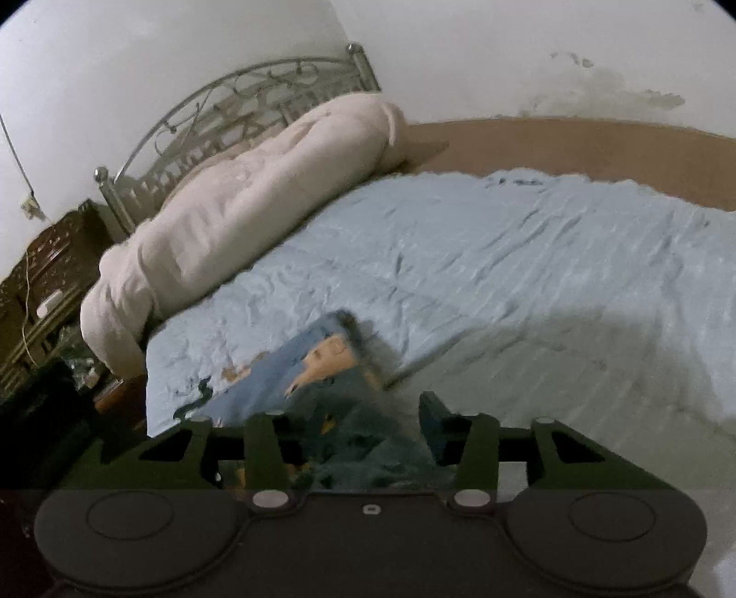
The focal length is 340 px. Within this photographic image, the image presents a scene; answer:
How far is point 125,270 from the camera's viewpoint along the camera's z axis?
546 mm

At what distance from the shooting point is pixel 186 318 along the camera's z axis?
0.585 meters

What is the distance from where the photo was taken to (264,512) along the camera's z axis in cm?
5.1

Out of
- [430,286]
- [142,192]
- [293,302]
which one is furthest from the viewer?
[142,192]

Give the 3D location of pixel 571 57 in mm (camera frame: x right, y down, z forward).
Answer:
(682, -888, 757)

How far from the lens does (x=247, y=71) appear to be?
126.9cm

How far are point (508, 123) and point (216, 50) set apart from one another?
1.376m

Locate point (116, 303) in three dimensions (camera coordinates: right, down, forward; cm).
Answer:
(-48.0, -2.7, 51.9)

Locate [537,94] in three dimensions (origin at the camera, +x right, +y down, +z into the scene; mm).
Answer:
(631, -848, 980)

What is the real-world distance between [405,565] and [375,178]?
0.956 meters

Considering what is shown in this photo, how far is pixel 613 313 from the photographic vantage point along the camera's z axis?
22.7 centimetres

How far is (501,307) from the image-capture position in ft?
0.963

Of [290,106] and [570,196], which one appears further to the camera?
[290,106]

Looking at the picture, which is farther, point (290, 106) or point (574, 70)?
point (290, 106)

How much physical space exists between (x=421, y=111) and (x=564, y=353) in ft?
5.620

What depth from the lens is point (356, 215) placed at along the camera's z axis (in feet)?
2.099

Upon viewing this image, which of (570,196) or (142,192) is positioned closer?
(570,196)

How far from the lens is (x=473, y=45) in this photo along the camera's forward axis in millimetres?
1026

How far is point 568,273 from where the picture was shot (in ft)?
0.934

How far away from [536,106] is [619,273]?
1170 millimetres

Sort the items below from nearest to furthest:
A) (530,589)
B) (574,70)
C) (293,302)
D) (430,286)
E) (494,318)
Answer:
(530,589)
(494,318)
(430,286)
(293,302)
(574,70)

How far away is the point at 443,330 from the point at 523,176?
1.303 feet

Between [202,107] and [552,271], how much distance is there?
1.622 metres
